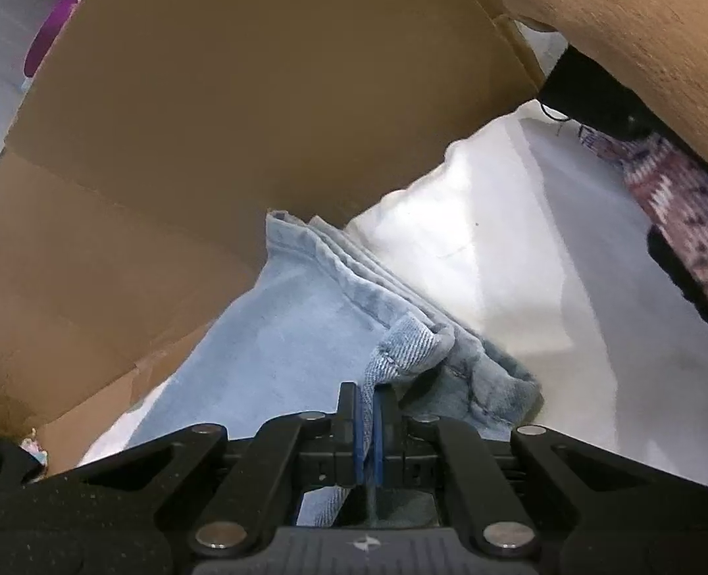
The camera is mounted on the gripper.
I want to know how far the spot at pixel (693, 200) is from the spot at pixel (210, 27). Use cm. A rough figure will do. 20
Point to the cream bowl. no cream bowl visible
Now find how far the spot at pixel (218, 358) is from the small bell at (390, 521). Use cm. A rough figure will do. not in the image
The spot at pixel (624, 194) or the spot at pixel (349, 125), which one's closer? spot at pixel (624, 194)
